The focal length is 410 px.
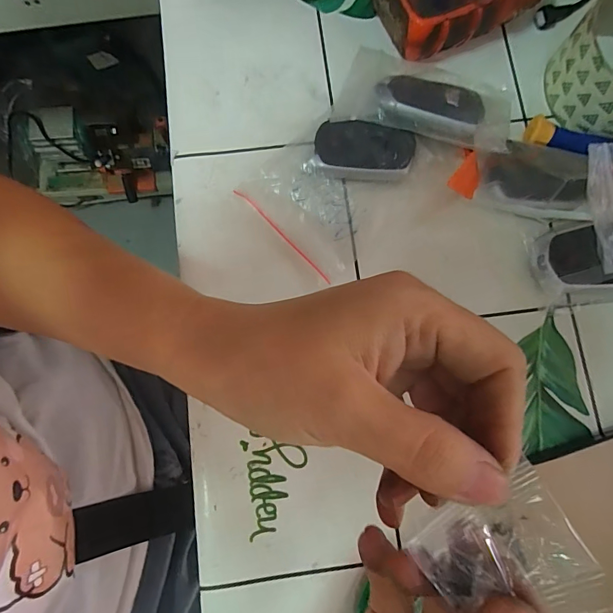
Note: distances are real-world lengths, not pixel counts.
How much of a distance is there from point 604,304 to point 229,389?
225 millimetres

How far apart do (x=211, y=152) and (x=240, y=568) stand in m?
0.235

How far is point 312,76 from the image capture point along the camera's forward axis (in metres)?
0.259

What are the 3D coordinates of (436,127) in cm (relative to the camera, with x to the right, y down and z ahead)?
(7.3, -10.1, 23.0)

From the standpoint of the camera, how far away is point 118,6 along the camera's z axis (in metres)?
0.516

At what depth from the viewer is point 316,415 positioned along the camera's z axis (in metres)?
0.117

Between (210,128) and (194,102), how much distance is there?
20mm

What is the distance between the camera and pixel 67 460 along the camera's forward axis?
27.4cm

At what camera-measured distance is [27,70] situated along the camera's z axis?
2.692ft

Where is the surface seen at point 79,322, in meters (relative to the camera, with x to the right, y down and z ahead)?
(-0.096, 0.007, 0.174)

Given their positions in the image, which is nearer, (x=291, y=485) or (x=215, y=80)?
(x=291, y=485)

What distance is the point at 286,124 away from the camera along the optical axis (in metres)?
0.252

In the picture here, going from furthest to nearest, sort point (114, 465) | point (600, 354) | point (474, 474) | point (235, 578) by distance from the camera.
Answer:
point (114, 465) > point (600, 354) > point (235, 578) > point (474, 474)

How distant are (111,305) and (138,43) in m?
0.823

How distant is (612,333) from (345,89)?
212mm

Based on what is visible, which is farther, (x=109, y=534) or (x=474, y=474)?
(x=109, y=534)

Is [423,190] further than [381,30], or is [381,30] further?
[381,30]

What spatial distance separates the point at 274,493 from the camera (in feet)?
0.717

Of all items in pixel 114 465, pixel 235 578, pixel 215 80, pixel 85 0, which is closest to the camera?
pixel 235 578

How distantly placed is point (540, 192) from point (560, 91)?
74 mm

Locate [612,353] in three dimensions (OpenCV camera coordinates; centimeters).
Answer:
(17.5, 2.7, 23.4)

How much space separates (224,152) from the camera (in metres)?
0.252

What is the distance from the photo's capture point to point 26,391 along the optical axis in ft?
0.916
